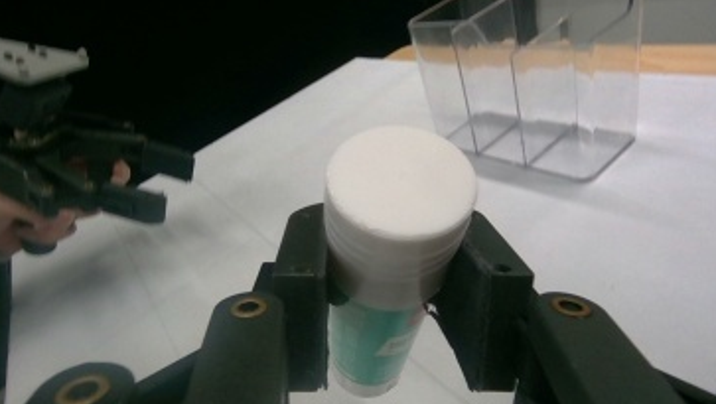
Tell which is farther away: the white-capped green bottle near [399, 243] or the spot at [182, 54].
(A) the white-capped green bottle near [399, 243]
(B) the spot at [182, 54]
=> (B) the spot at [182, 54]
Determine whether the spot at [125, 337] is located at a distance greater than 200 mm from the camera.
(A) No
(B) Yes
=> (B) Yes
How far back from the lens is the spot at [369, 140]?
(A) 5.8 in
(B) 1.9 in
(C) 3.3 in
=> (C) 3.3 in
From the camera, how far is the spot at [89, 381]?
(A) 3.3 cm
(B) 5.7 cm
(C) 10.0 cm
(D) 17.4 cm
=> (B) 5.7 cm
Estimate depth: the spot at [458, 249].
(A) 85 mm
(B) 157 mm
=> (A) 85 mm
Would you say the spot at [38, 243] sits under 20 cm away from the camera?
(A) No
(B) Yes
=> (A) No
